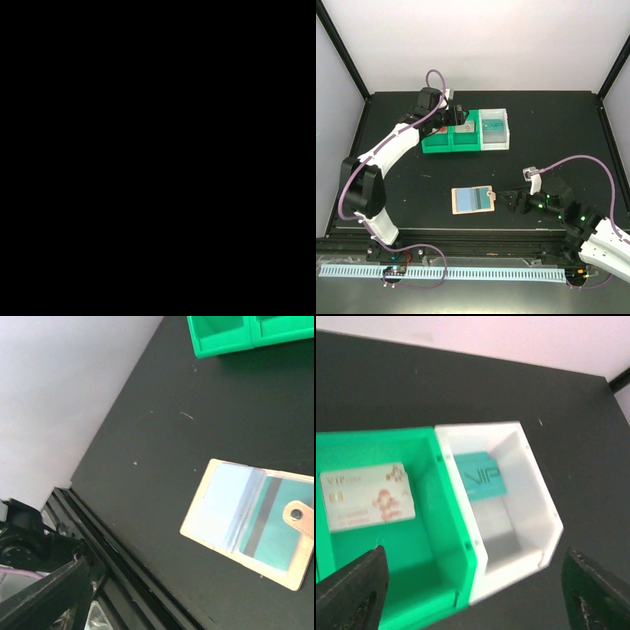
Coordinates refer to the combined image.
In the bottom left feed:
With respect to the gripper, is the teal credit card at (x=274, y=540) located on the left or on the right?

Right

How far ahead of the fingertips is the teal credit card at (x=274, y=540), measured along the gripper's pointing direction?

5.2 in

